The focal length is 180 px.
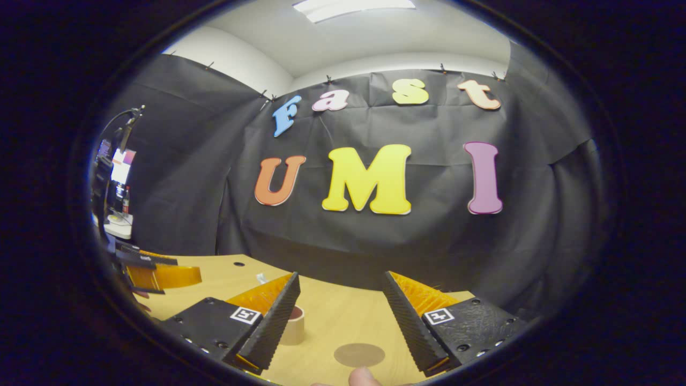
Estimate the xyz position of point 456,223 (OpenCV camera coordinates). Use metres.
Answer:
(0.392, 0.104, 0.506)

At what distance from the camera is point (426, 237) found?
1.776 ft

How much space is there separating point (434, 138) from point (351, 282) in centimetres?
76.1

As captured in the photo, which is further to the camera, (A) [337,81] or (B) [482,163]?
(A) [337,81]

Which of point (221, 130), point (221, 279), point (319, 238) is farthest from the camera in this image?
point (221, 130)

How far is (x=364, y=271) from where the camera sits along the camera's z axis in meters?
0.599

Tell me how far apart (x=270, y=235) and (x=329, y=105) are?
2.962 feet

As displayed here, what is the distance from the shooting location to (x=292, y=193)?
2.643ft

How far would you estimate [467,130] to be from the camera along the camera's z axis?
557 millimetres

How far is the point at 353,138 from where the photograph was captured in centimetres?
77.6

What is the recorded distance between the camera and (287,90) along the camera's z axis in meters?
1.692

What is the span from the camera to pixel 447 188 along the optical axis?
0.544 metres

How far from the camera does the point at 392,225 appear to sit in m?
0.599

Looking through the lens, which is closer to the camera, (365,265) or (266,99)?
(365,265)

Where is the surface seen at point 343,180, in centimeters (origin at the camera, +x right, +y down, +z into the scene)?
(-0.4, -8.0, 72.3)

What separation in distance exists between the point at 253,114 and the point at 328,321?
65.60 inches

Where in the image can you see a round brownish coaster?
(359, 355)

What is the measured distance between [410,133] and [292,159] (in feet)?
2.036
